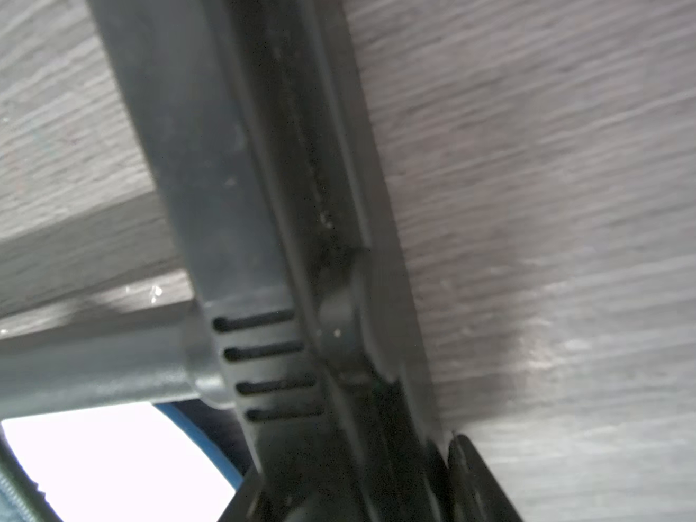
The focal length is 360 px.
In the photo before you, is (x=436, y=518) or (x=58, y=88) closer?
(x=436, y=518)

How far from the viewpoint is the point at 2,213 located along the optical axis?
0.114 m

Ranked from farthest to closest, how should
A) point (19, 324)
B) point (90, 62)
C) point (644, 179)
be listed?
point (19, 324) → point (90, 62) → point (644, 179)

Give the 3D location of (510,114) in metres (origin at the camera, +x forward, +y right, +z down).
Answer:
(0.075, 0.036, -0.030)

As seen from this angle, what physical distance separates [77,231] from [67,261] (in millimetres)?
11

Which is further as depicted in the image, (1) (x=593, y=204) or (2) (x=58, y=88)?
(2) (x=58, y=88)

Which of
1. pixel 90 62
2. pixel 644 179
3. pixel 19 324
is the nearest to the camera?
pixel 644 179

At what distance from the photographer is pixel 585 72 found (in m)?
0.070

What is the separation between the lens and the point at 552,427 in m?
0.096

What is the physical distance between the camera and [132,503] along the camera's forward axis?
0.132 metres

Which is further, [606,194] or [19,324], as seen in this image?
[19,324]

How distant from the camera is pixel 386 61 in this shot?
78 millimetres

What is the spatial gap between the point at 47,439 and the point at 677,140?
205 mm

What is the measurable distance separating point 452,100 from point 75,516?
18.2 cm

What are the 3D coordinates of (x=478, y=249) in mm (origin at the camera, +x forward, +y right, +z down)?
(86, 32, -3)

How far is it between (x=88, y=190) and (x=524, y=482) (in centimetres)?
14.8

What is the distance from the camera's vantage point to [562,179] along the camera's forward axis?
3.02 inches

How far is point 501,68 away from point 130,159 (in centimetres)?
9.5

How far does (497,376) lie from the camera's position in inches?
3.74

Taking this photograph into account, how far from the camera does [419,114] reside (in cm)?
8.0

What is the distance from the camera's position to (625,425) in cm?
9.0

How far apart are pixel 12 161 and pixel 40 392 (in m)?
0.062

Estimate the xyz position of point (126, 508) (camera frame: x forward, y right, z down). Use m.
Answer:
(0.133, -0.077, 0.081)
